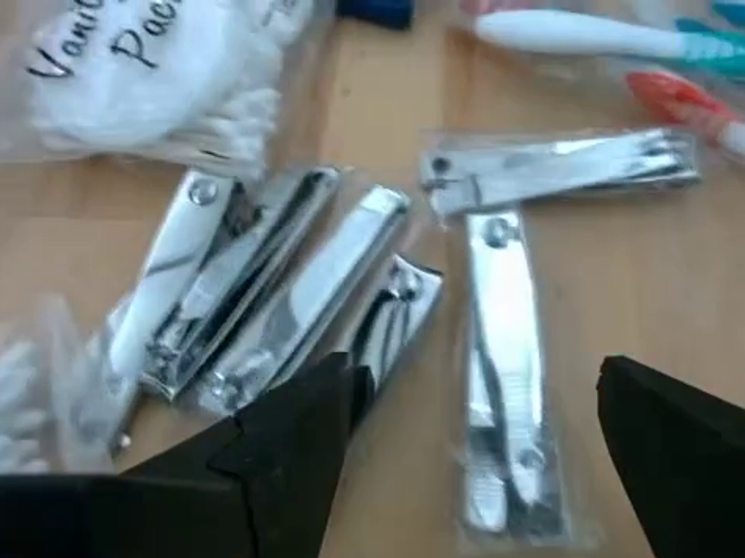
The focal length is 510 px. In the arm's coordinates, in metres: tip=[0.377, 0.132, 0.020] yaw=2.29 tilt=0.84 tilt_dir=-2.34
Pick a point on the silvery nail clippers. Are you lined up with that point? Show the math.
Silvery nail clippers: pixel (502, 360)
Spot straight below the gripper: (470, 393)
Error right in the image ≈ 0.008 m
Error up in the image ≈ 0.008 m
Image right, in the arm's axes = (cos(yaw), sin(yaw)) = (cos(2.29), sin(2.29)) = (-0.659, 0.752)
Image up, in the arm's axes = (-sin(yaw), cos(yaw)) = (-0.752, -0.659)
Move = error right × image right + error up × image up = 0.008 × (-0.659, 0.752) + 0.008 × (-0.752, -0.659) = (-0.011, 0.001) m
Goal = tip + move = (0.377, 0.132) + (-0.011, 0.001) = (0.366, 0.133) m
Length of the move = √((-0.011)² + 0.001²) = 0.011 m
Lined up (within 0.02 m)? 0.011 < 0.02, so yes
